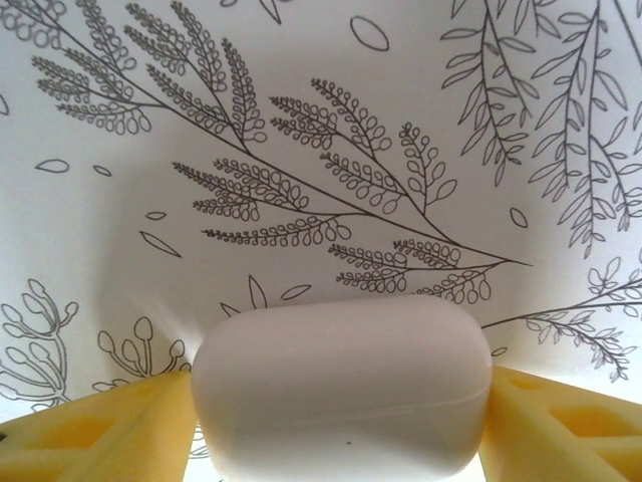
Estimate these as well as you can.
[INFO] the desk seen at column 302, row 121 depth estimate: 0.07 meters.
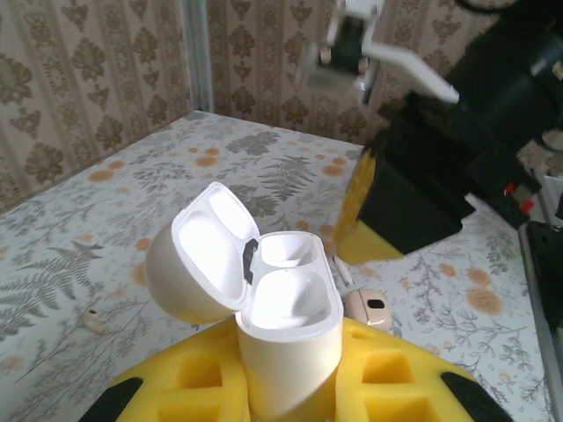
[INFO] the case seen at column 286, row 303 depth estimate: 0.08 meters.
